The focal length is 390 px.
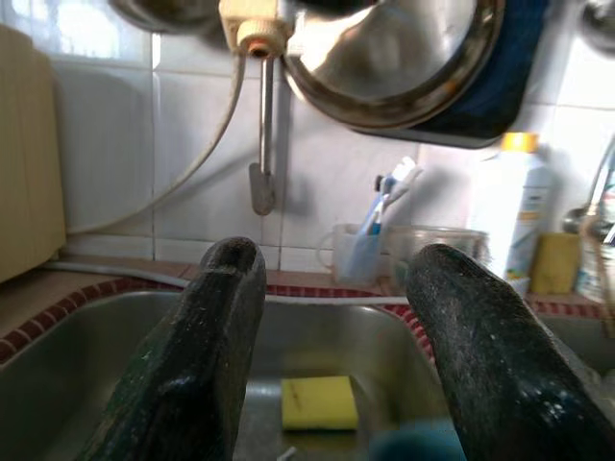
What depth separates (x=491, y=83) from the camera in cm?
48.2

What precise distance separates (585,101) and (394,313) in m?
0.407

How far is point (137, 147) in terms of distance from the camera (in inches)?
21.01

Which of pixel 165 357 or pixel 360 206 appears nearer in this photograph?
pixel 165 357

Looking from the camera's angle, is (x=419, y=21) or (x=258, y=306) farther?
(x=419, y=21)

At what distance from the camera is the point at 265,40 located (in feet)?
1.080

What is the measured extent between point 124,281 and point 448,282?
48.9cm

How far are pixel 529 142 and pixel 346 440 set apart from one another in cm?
42.8

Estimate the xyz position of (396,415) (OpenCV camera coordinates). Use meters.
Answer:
(0.099, 0.213, 0.439)

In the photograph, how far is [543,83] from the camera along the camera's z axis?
0.533 m

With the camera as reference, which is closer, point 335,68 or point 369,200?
point 335,68

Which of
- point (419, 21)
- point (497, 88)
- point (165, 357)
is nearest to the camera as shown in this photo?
point (165, 357)

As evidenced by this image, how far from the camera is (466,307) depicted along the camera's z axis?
74 mm

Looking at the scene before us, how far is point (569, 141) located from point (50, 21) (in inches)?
28.48

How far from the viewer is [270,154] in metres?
0.519

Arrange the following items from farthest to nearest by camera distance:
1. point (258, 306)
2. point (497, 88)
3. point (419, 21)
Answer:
point (497, 88)
point (419, 21)
point (258, 306)

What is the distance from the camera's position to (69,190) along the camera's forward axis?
1.774 ft

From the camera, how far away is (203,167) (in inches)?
21.32

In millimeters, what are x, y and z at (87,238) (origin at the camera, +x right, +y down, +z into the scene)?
(-319, 14, 555)

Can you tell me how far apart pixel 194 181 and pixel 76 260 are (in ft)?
0.647

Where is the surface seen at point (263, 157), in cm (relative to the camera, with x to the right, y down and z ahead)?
(-6.1, -9.4, 51.3)

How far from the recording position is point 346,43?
0.454 meters

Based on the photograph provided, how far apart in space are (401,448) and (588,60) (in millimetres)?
606
